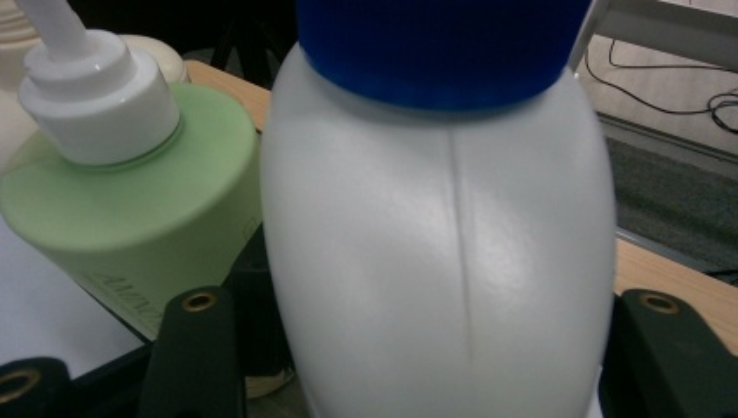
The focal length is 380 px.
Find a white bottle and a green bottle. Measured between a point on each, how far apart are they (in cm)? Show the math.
White bottle: at (451, 279), depth ≈ 5.8 cm
Green bottle: at (129, 182), depth ≈ 11.2 cm
Difference in the image plane ≈ 8.6 cm
Depth difference = 11.2 − 5.8 = 5.4 cm
Straight-line distance = √(difference in the image plane² + depth difference²) = √(8.6² + 5.4²) = 10.2 cm
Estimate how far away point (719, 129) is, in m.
1.373
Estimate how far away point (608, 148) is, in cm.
131.3
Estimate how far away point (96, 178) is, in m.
0.112
